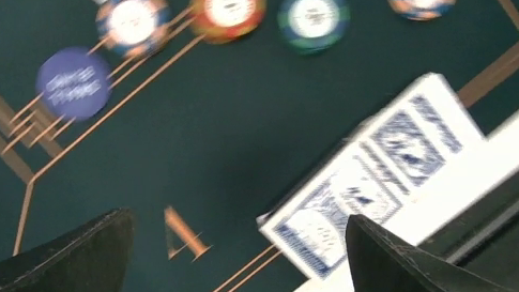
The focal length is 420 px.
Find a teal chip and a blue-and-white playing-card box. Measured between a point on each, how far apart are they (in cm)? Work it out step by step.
Teal chip: at (314, 15), depth ≈ 26.8 cm
Blue-and-white playing-card box: at (401, 149), depth ≈ 29.8 cm
Difference in the image plane ≈ 10.7 cm
Depth difference = 29.8 − 26.8 = 3.0 cm
Straight-line distance = √(difference in the image plane² + depth difference²) = √(10.7² + 3.0²) = 11.1 cm
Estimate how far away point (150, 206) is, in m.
0.309
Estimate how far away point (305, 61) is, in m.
0.299
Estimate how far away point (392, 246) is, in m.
0.109
